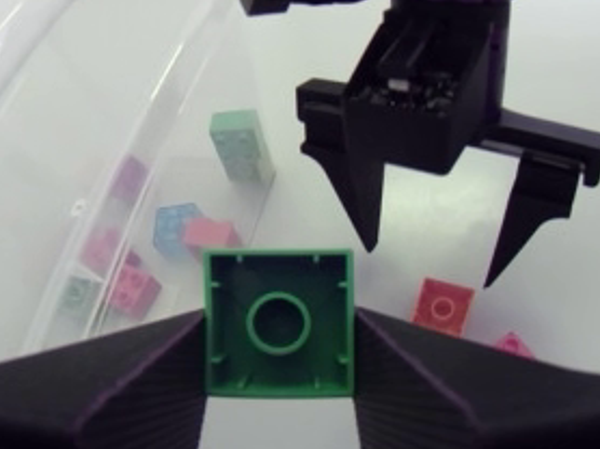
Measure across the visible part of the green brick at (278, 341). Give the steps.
Real span ≈ 3.2 cm
Opposite edges: (278, 251), (278, 398)
Span in the image = 398 − 251 = 147 px
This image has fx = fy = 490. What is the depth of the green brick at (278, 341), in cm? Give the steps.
Distance from the camera = focal length × real span ÷ span in the image = 490 × 3.2 ÷ 147 = 10.7 cm
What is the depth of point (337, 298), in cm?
10.3
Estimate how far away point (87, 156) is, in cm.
37.7
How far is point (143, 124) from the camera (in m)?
0.181
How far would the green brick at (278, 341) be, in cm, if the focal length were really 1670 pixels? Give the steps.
Distance from the camera = focal length × real span ÷ span in the image = 1670 × 3.2 ÷ 147 = 36.4 cm
